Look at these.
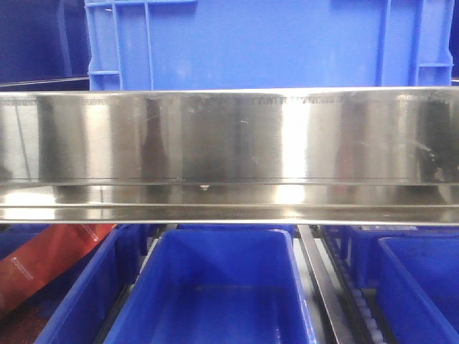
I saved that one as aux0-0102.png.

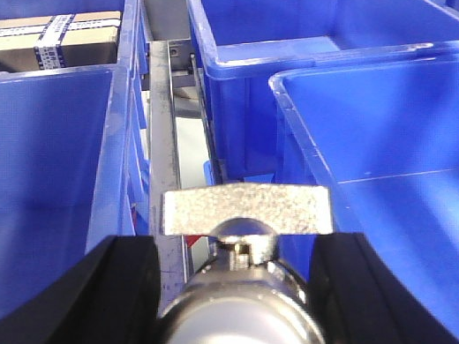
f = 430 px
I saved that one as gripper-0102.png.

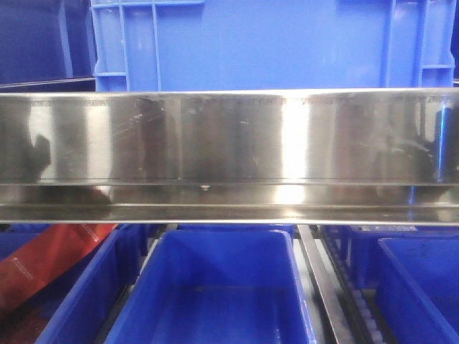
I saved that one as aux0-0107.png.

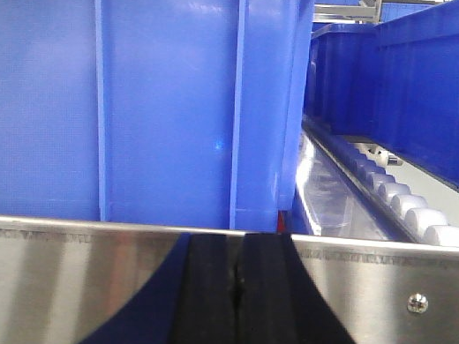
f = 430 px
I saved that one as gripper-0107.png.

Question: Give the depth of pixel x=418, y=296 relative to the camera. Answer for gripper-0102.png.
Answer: 41.6 centimeters.

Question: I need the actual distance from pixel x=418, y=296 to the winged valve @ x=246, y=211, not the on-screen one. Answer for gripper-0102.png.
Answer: 35.5 centimeters.

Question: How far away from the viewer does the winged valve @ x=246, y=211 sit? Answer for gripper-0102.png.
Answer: 12.0 centimeters.

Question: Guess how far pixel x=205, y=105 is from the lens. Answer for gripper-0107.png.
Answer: 22.1 centimeters.

